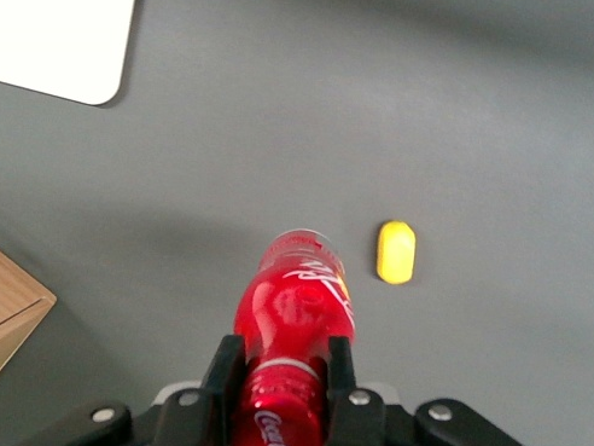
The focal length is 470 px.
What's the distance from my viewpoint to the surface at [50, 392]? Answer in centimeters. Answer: 69.9
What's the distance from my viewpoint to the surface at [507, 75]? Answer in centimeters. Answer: 56.9
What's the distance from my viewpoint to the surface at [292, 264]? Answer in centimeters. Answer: 19.9
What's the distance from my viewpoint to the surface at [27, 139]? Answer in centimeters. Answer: 61.8
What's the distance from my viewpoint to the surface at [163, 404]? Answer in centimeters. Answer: 10.9
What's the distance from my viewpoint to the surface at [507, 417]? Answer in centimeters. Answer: 67.2
